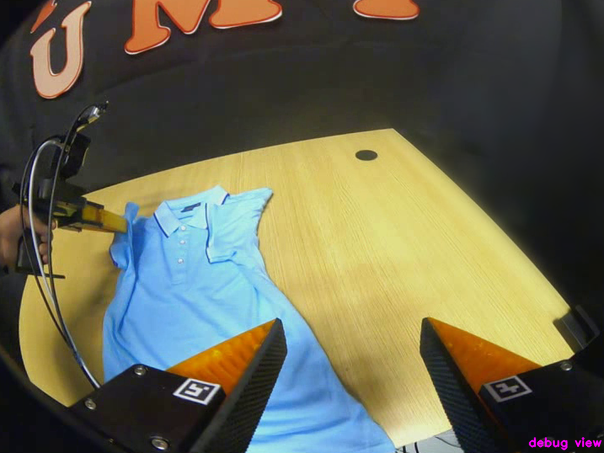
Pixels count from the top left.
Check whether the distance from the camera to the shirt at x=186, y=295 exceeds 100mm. yep
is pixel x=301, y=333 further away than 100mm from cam yep
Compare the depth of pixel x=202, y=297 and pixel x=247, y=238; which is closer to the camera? pixel x=202, y=297
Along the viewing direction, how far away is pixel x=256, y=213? 448mm
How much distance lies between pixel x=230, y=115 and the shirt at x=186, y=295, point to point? 463mm
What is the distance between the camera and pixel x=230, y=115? 575mm
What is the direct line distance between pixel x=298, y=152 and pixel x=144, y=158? 424mm
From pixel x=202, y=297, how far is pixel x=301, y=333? 148mm
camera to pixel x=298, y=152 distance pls 635mm
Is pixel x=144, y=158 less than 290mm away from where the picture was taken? nope
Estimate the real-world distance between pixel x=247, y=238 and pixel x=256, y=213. 66mm
